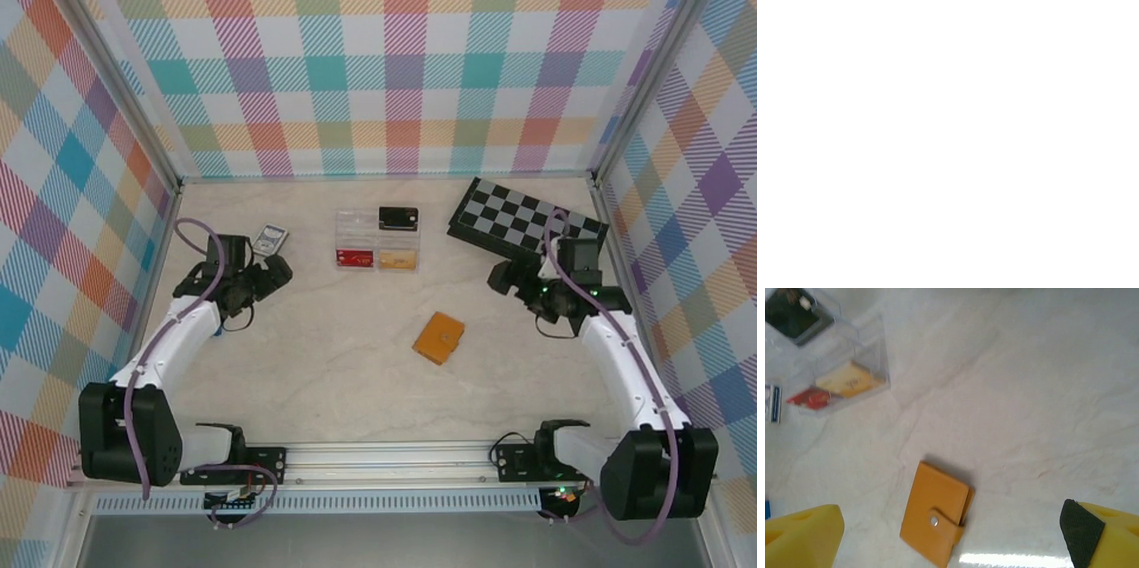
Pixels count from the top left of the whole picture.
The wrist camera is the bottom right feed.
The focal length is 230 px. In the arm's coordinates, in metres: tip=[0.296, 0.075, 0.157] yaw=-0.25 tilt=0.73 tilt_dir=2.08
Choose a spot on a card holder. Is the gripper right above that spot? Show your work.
Card holder: pixel (936, 521)
Where the gripper would land: (1033, 470)
Offset right in the picture ≈ -0.101 m
Offset up in the picture ≈ -0.059 m
Picture right, in the arm's axes = (cos(yaw), sin(yaw)) = (cos(-0.25), sin(-0.25)) = (0.969, -0.247)
Picture up, in the arm's axes = (-sin(yaw), cos(yaw)) = (0.247, 0.969)
Move = offset right × picture right + offset up × picture up = -0.101 × (0.969, -0.247) + (-0.059) × (0.247, 0.969) = (-0.112, -0.032) m
New position = tip + move = (0.296, 0.075) + (-0.112, -0.032) = (0.184, 0.043) m
Length of the move = √((-0.112)² + (-0.032)²) = 0.116 m
Lined up (within 0.02 m)? 0.116 ≥ 0.02, so no
